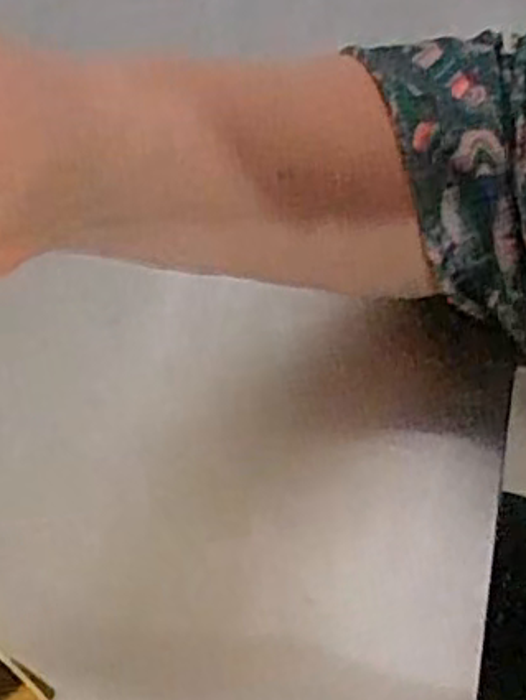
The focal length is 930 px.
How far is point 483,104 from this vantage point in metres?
0.349

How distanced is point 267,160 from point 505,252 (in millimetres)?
106

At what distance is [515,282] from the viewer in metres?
0.368

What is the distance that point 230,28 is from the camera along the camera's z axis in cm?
56.2

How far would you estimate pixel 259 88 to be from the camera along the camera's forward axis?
1.026 feet

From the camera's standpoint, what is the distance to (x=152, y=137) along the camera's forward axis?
270 millimetres

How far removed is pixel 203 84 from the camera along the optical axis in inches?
11.48

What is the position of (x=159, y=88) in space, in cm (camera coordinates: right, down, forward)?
(-2.6, -6.9, 27.5)

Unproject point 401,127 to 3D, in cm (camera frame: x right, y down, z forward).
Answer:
(4.9, -7.5, 33.6)

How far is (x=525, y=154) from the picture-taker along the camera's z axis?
346mm

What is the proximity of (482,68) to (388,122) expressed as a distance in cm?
5.0

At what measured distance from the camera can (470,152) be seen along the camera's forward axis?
0.340 meters

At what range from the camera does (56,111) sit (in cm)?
24.3

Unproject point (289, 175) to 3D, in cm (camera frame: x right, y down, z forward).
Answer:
(1.0, -5.3, 30.9)
